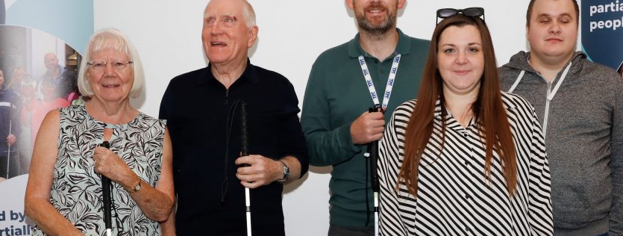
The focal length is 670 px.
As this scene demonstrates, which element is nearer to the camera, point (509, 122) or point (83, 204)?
point (509, 122)

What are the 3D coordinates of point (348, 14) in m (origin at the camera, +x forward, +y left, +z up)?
(4.26, -0.24, 0.66)

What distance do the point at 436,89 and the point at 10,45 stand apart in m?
2.41

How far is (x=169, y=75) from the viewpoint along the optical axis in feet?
14.1

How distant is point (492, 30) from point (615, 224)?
6.05 ft

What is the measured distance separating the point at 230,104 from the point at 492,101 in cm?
116

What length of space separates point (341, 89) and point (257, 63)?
149cm

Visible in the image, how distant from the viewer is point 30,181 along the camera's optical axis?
2.53 meters

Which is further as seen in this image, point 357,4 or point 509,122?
point 357,4

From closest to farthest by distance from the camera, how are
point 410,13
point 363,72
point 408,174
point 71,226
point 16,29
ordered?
point 408,174, point 71,226, point 363,72, point 16,29, point 410,13

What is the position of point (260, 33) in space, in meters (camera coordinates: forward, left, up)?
(4.30, 0.32, 0.54)

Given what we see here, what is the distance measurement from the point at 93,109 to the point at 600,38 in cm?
260

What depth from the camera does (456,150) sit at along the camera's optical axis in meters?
2.06

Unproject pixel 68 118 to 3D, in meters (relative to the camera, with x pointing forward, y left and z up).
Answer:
(2.56, 0.89, 0.00)

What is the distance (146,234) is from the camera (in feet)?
8.59

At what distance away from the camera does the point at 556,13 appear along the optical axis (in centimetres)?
267

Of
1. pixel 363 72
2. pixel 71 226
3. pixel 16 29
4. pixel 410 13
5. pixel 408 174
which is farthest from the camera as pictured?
pixel 410 13

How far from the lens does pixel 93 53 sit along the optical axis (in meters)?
2.59

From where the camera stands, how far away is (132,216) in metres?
2.56

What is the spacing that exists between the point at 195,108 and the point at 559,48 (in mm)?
1511

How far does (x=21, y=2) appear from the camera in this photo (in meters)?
3.58

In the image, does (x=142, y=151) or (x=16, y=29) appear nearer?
(x=142, y=151)

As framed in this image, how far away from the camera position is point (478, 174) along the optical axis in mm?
2028
